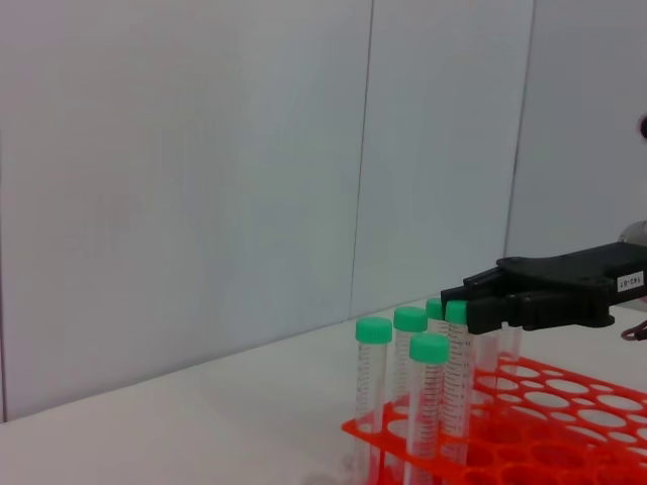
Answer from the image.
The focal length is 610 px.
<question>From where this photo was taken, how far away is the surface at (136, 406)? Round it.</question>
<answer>0.49 metres.</answer>
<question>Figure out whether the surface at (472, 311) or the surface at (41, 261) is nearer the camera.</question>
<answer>The surface at (472, 311).</answer>
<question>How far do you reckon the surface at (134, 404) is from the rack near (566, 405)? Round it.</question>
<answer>0.32 metres.</answer>
